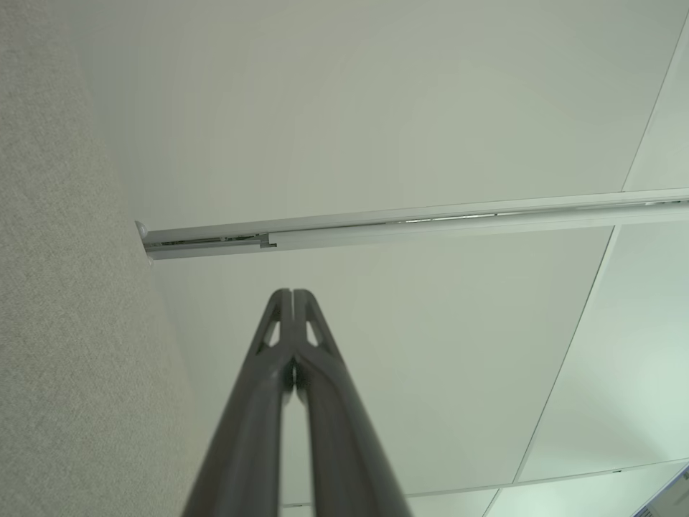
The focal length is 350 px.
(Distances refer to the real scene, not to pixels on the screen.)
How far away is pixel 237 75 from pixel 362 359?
0.680m

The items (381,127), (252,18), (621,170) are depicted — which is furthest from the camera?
(621,170)

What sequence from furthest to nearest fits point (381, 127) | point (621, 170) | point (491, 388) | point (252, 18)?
point (491, 388) > point (621, 170) > point (381, 127) > point (252, 18)

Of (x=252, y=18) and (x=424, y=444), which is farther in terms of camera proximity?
(x=424, y=444)

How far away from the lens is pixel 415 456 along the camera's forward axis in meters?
1.100

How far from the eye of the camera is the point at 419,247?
2.551ft

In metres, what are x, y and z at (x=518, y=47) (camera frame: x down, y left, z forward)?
(-0.372, -0.304, 0.651)

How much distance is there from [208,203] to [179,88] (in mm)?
202

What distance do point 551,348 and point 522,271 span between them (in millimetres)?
294

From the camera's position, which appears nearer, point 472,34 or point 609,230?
point 472,34

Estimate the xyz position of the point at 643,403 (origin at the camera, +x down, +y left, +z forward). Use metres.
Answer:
(0.467, -0.965, 1.172)

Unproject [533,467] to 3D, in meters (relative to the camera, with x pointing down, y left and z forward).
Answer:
(0.733, -0.662, 1.238)

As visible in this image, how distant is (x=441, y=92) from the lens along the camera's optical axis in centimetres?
65.6

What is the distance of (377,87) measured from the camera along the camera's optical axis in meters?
0.628

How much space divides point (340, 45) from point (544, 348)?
0.900m

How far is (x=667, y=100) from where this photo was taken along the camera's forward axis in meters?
0.745

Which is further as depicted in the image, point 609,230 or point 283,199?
point 609,230

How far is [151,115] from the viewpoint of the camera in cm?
56.2

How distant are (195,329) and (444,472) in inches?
38.31

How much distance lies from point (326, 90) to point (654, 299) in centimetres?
99.4

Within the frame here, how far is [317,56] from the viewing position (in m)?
0.584

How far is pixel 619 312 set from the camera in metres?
0.968

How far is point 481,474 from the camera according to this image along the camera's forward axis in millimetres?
1217
